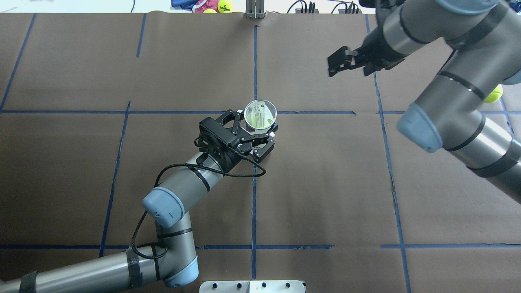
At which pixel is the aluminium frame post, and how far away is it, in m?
(255, 9), 0.992 m
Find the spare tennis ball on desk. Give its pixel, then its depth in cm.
(223, 6), 112.3 cm
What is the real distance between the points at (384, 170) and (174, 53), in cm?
77.7
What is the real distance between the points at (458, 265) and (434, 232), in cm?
9.4
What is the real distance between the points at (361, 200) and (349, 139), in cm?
18.6
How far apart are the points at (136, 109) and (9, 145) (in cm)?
38.0
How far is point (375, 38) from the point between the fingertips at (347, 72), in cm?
15.8
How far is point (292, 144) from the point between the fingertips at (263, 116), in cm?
20.3
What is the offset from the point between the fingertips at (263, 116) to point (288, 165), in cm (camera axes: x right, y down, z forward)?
7.4, 12.8, 14.7
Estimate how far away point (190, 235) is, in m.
0.63
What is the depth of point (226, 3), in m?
1.12
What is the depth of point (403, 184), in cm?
81.9
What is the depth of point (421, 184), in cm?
82.0
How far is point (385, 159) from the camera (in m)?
0.85
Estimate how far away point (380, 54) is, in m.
0.51
